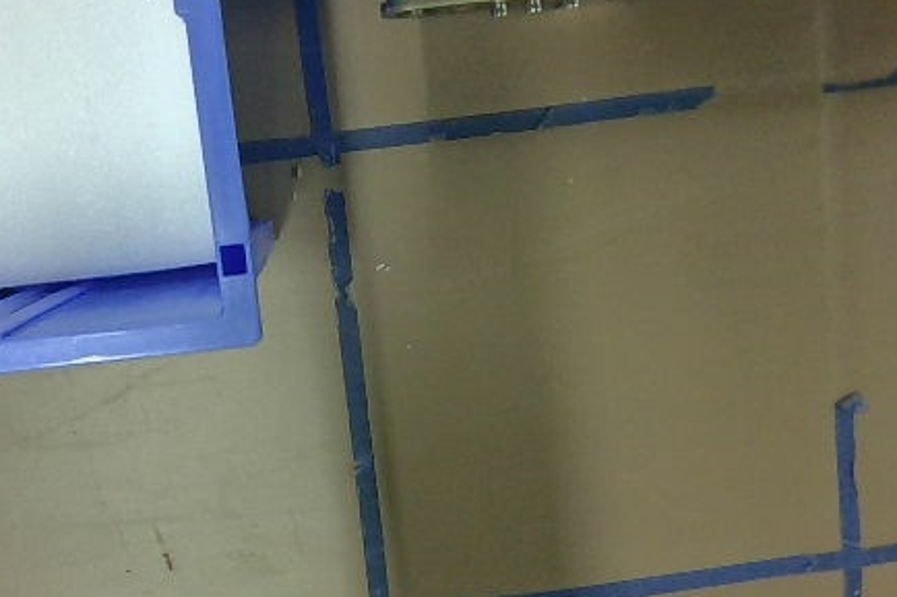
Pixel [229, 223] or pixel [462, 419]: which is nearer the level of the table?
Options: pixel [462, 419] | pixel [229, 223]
pixel [462, 419]
